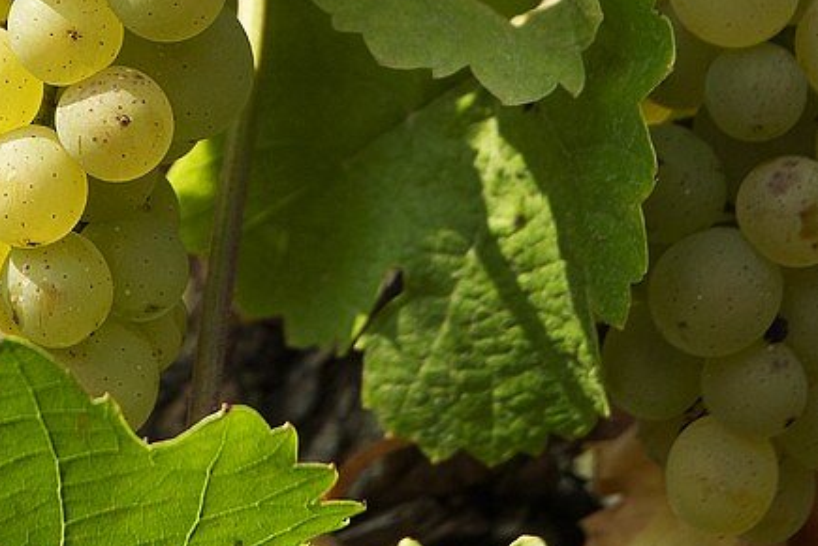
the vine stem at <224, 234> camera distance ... 403 mm
